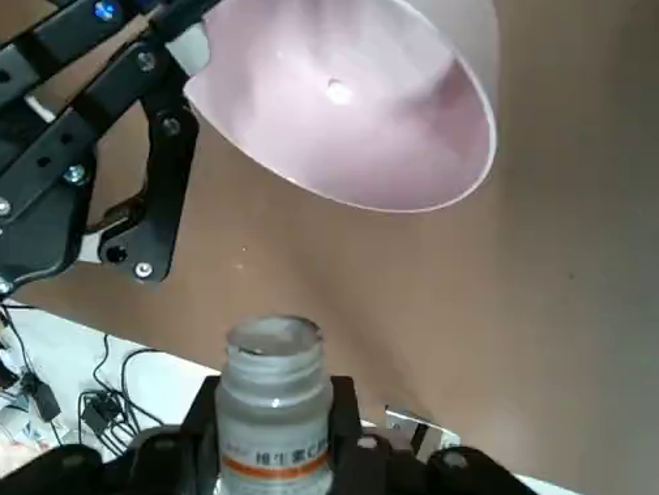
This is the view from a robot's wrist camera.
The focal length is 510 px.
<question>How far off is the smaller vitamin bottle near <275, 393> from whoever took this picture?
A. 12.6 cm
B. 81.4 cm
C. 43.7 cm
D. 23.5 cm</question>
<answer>A</answer>
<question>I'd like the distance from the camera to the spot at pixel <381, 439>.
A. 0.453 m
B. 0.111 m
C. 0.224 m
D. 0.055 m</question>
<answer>B</answer>
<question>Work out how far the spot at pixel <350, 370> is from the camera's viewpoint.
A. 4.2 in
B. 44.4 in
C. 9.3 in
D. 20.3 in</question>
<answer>D</answer>
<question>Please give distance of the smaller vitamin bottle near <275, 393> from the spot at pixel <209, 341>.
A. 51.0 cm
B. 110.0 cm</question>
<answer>A</answer>
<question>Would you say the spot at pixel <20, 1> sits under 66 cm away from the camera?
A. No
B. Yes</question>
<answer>B</answer>
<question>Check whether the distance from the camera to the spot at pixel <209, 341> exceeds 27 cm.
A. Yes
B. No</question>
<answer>A</answer>
